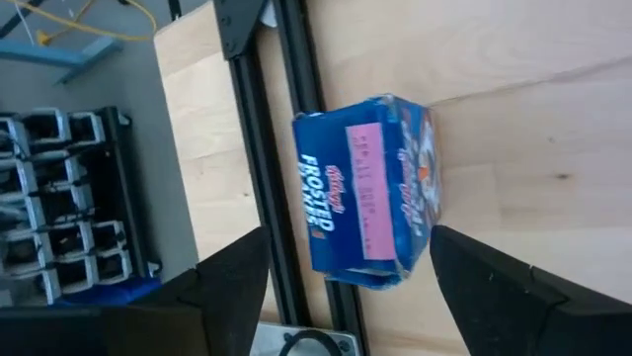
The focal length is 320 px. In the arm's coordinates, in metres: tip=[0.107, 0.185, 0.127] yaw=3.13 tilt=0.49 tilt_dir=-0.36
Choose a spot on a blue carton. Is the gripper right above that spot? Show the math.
Blue carton: pixel (365, 188)
Where the gripper would land: (366, 221)
Error right in the picture ≈ -0.001 m
Error up in the picture ≈ 0.013 m
Picture right, in the arm's axes = (cos(yaw), sin(yaw)) = (cos(3.13), sin(3.13)) = (-1.000, 0.012)
Picture up, in the arm's axes = (-sin(yaw), cos(yaw)) = (-0.012, -1.000)
Move = error right * picture right + error up * picture up = -0.001 * (-1.000, 0.012) + 0.013 * (-0.012, -1.000) = (0.001, -0.013) m
New position = tip + move = (0.107, 0.185) + (0.001, -0.013) = (0.108, 0.172) m
Distance to move = sqrt(0.001^2 + (-0.013)^2) = 0.013 m
Lined up (within 0.02 m)? 0.013 < 0.02, so yes
